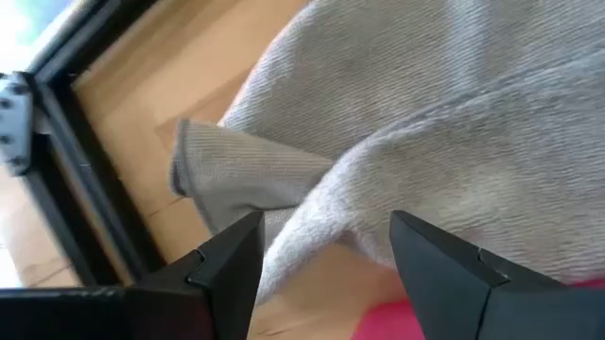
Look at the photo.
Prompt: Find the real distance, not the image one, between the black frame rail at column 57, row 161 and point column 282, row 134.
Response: Approximately 204 mm.

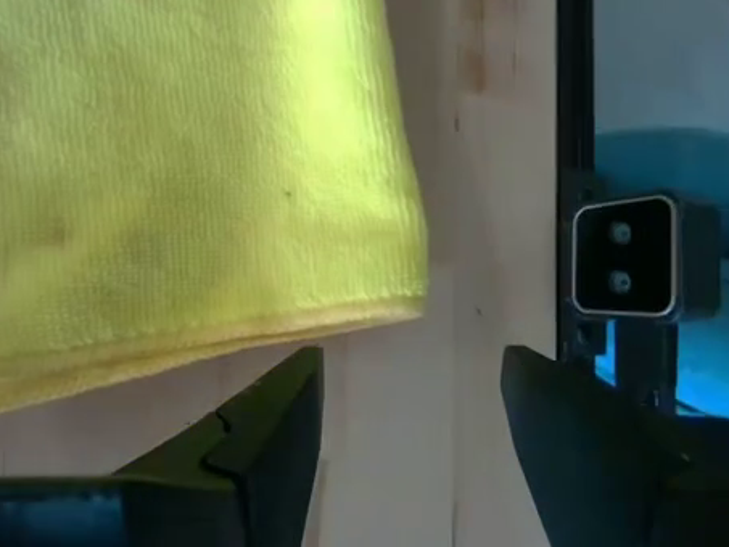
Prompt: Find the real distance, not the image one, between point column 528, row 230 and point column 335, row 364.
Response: Approximately 98 mm.

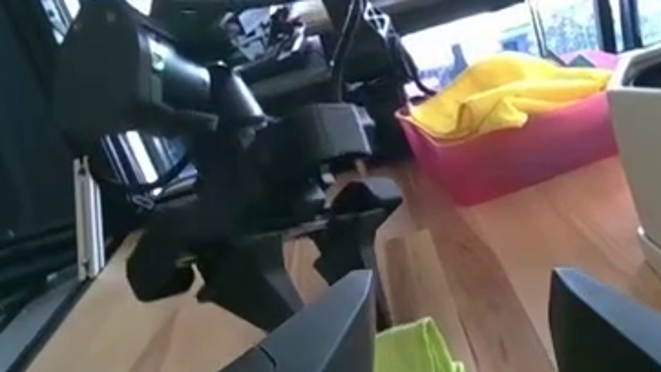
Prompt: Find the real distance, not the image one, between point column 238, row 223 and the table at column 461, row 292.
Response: Approximately 191 mm.

